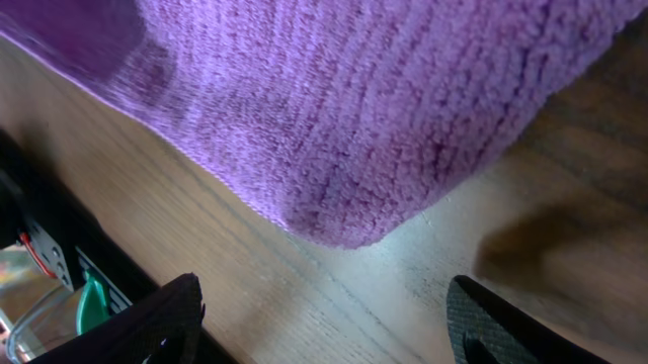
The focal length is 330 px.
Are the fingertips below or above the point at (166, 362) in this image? Above.
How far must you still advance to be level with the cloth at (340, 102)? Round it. 0.02 metres.
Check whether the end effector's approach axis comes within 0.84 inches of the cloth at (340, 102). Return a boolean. False
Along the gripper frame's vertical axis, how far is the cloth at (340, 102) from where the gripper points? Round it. 0.05 metres up.
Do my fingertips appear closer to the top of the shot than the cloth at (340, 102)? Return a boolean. False.
